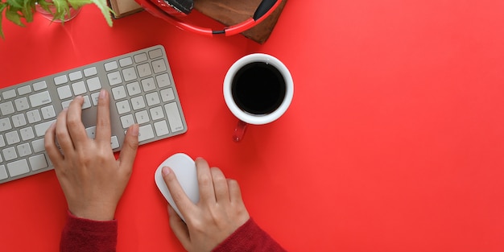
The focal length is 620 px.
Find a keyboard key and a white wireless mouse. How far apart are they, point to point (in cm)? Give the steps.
Keyboard key: pixel (174, 117), depth ≈ 83.9 cm
White wireless mouse: pixel (183, 177), depth ≈ 85.6 cm
Difference in the image plane ≈ 8.3 cm
Depth difference = 85.6 - 83.9 = 1.7 cm
Straight-line distance = √(difference in the image plane² + depth difference²) = √(8.3² + 1.7²) = 8.5 cm
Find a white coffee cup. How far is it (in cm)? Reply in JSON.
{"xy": [257, 90], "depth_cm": 80.6}
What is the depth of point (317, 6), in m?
0.857
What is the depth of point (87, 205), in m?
0.843
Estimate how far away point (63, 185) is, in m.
0.843
